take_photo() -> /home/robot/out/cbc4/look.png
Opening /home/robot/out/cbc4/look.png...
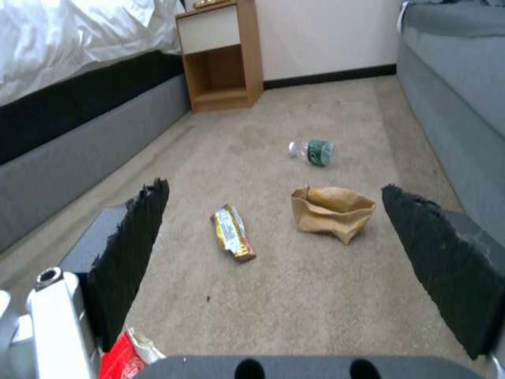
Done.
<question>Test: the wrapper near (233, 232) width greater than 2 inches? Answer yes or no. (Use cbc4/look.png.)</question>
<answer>Yes</answer>
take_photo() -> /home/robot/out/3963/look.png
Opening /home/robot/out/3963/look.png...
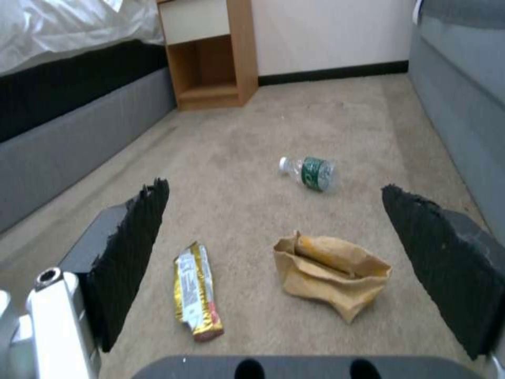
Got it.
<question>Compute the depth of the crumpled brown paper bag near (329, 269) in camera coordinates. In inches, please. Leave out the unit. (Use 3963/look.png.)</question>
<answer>17.3</answer>
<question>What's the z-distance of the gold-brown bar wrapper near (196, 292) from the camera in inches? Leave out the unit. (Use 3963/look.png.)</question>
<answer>18.4</answer>
